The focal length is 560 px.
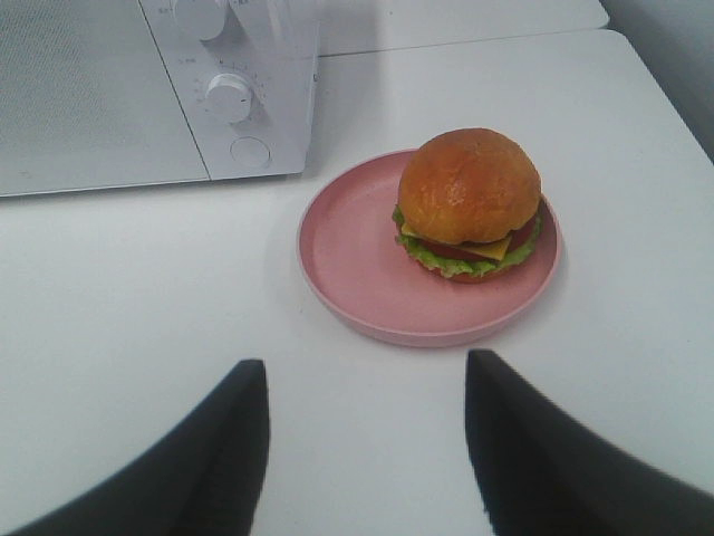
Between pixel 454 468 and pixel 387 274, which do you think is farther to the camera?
pixel 387 274

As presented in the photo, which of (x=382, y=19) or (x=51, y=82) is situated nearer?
(x=51, y=82)

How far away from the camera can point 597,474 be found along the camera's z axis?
0.238 feet

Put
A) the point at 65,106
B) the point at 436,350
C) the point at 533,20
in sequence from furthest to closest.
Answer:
the point at 533,20 → the point at 65,106 → the point at 436,350

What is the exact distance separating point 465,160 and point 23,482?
368 millimetres

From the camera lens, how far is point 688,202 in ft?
1.58

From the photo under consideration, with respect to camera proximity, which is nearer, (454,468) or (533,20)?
(454,468)

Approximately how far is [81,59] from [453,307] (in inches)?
13.78

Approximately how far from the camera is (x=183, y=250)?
19.85 inches

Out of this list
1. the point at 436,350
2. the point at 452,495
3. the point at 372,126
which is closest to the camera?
the point at 452,495

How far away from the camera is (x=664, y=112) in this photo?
56.8 cm

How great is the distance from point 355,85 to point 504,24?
0.729ft

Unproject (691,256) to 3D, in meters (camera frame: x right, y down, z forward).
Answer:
(0.263, 0.007, 0.444)

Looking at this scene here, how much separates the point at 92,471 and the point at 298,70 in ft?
1.21

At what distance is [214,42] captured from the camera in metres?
0.43

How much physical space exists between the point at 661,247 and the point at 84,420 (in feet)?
1.50

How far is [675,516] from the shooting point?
0.06 metres

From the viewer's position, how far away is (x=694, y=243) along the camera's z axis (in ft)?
1.48

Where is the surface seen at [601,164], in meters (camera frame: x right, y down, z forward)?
(0.228, -0.077, 0.524)

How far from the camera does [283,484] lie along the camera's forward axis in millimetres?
356

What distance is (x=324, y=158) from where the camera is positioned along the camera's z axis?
57.3 cm

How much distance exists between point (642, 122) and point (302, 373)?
41.9cm

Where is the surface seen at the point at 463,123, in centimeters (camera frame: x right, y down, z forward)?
(11.2, -13.1, 59.0)
